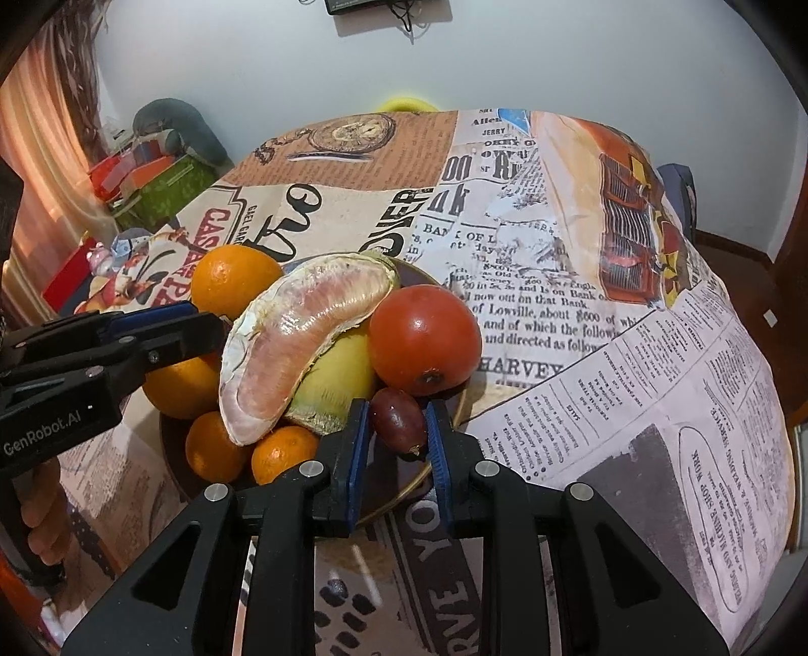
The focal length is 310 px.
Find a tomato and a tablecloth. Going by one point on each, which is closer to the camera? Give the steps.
Tomato: pixel (424, 338), depth ≈ 12.2 cm
Tablecloth: pixel (606, 353), depth ≈ 15.0 cm
Compare the depths: 12.2 < 15.0
Closer: tomato
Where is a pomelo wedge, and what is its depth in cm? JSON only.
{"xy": [303, 333], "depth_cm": 13.6}
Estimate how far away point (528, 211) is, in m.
0.24
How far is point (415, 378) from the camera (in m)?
0.13
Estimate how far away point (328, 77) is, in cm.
88.6
